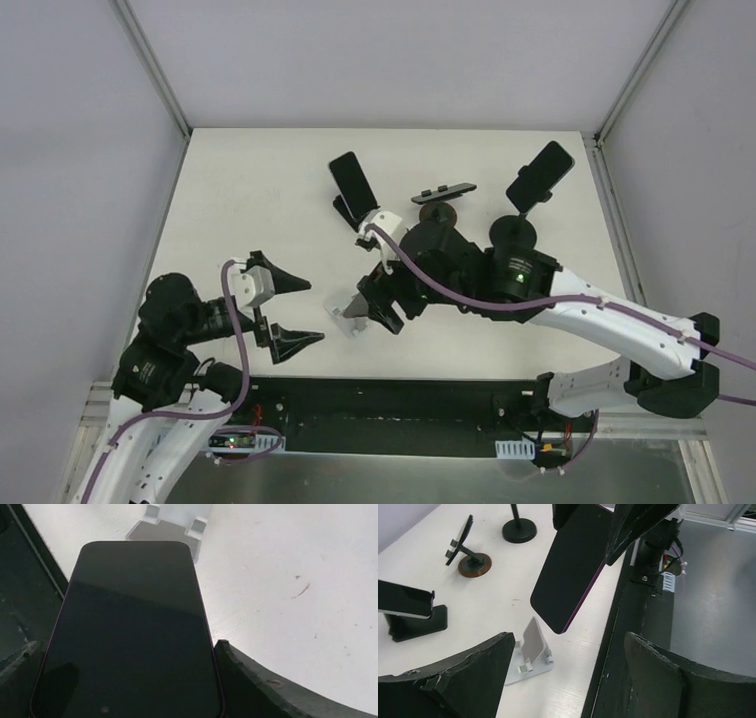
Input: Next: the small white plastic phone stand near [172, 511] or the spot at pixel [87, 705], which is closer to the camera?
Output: spot at pixel [87, 705]
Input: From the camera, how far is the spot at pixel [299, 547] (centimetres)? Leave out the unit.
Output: 42.9
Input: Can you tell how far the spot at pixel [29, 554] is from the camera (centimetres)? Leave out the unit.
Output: 40.2
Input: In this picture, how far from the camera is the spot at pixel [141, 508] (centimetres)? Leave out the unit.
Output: 41.2
